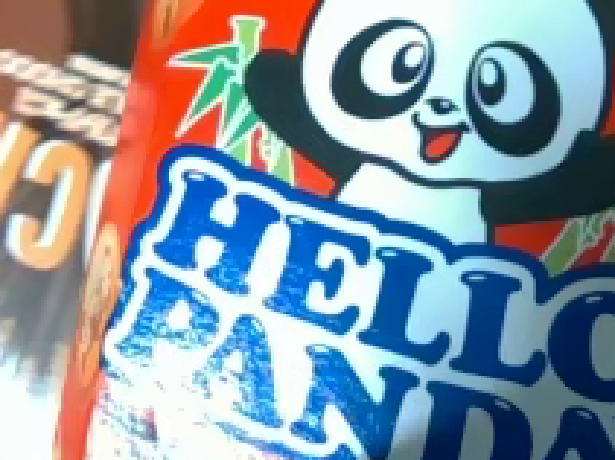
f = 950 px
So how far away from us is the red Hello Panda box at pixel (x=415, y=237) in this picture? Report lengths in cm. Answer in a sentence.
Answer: Its depth is about 10.2cm.
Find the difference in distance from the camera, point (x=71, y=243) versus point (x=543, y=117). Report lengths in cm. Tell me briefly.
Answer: Approximately 5.8cm.
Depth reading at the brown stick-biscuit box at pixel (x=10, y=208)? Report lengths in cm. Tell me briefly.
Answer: 15.9cm.
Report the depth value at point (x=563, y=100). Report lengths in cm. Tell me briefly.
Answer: 10.0cm.
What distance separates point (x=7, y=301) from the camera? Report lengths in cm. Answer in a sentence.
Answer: That's 16.1cm.
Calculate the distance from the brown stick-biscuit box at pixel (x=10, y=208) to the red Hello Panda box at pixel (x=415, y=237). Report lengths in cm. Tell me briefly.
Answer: Somewhere around 8.4cm.
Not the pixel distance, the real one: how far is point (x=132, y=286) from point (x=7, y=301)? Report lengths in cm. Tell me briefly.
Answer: roughly 6.1cm
